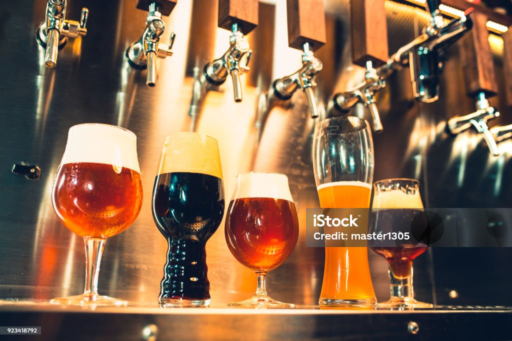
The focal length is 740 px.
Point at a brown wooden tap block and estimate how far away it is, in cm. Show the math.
Location: (477, 59)
Edges: (473, 12), (481, 91)
Span in the image = √((481 − 473)² + (91 − 12)²) = 79 px
Real span ≈ 11.9 cm
Depth = focal length × real span / span in the image = 740 × 11.9 / 79 = 111.5 cm
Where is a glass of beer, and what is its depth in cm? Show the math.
Location: (345, 193)
Edges: (342, 118), (348, 305)
Span in the image = √((348 − 342)² + (305 − 118)²) = 187 px
Real span ≈ 21.5 cm
Depth = focal length × real span / span in the image = 740 × 21.5 / 187 = 85.1 cm
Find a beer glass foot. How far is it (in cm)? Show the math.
Location: (88, 300)
Edges: (50, 300), (127, 302)
Span in the image = √((127 − 50)² + (302 − 300)²) = 77 px
Real span ≈ 6.7 cm
Depth = focal length × real span / span in the image = 740 × 6.7 / 77 = 64.4 cm
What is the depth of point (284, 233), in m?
0.744
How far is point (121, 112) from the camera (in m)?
0.863
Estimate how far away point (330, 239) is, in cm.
83.7
